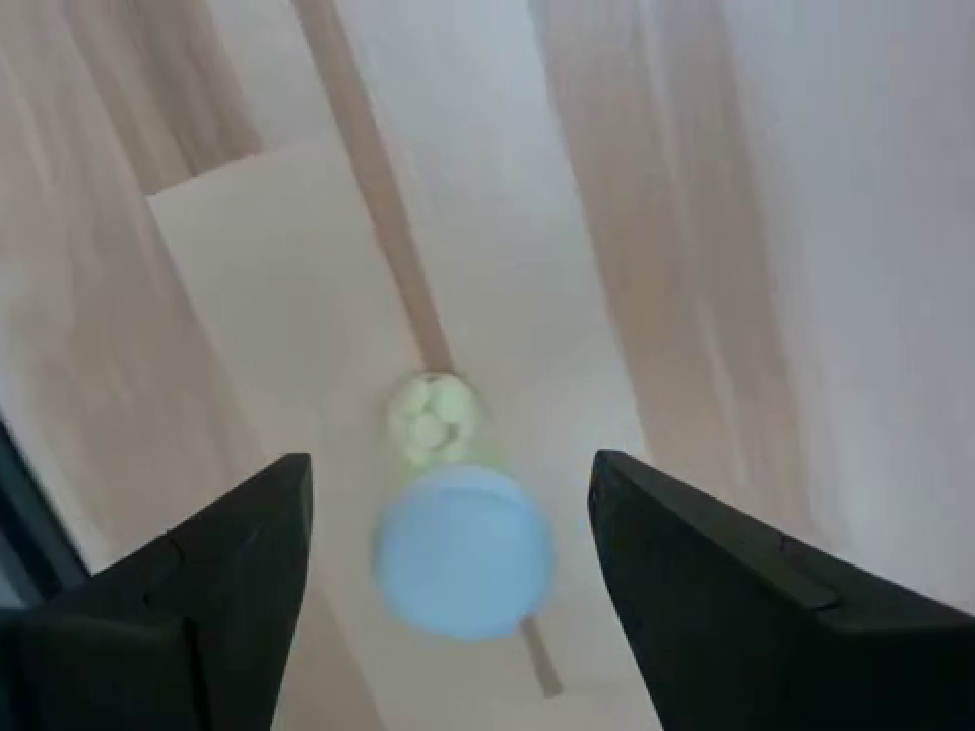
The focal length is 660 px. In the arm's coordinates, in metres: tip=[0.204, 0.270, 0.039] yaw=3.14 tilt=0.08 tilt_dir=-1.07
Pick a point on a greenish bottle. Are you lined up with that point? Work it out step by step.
Greenish bottle: at (460, 547)
Where the gripper would land: (454, 478)
Error right in the picture: about 0.000 m
Error up in the picture: about -0.002 m
Picture right, in the arm's axes = (cos(yaw), sin(yaw)) = (cos(3.14), sin(3.14)) = (-1.000, 0.002)
Picture up, in the arm's axes = (-sin(yaw), cos(yaw)) = (-0.002, -1.000)
Move = error right * picture right + error up * picture up = 0.000 * (-1.000, 0.002) + (-0.002) * (-0.002, -1.000) = (0.000, 0.002) m
Goal = tip + move = (0.204, 0.270) + (0.000, 0.002) = (0.204, 0.272) m
Distance to move = sqrt(0.000^2 + 0.002^2) = 0.002 m
Lined up (within 0.02 m)? 0.002 < 0.02, so yes
